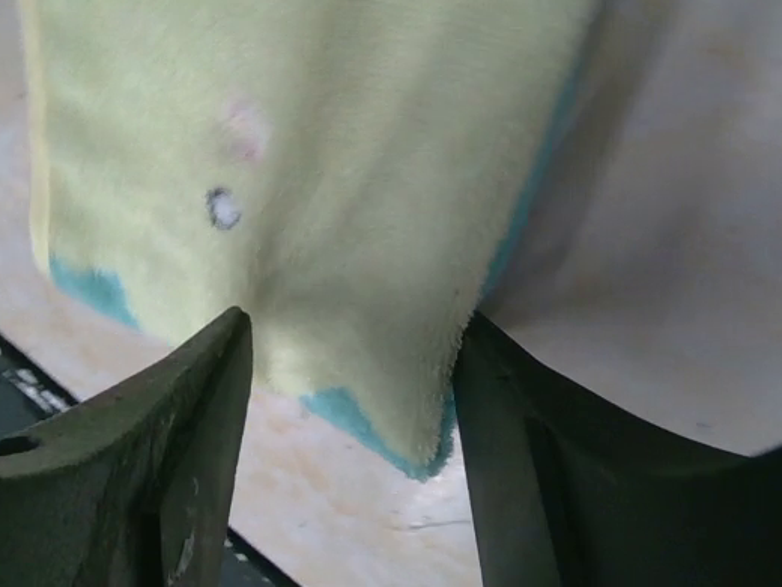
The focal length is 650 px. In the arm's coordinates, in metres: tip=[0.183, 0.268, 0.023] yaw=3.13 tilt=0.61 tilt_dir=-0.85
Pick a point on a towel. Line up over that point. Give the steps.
Towel: at (307, 23)
Where the gripper would land: (358, 315)
Offset right in the picture: about -0.012 m
Offset up in the picture: about 0.064 m
Picture right, in the arm's axes = (cos(yaw), sin(yaw)) = (cos(3.13), sin(3.13)) = (-1.000, 0.012)
Picture up, in the arm's axes = (-sin(yaw), cos(yaw)) = (-0.012, -1.000)
Move = offset right * picture right + offset up * picture up = -0.012 * (-1.000, 0.012) + 0.064 * (-0.012, -1.000) = (0.011, -0.064) m
Target = tip + move = (0.183, 0.268) + (0.011, -0.064) = (0.194, 0.204) m
Length of the move = sqrt(0.011^2 + (-0.064)^2) = 0.065 m
Already lined up (within 0.02 m)? 0.065 >= 0.02, so no
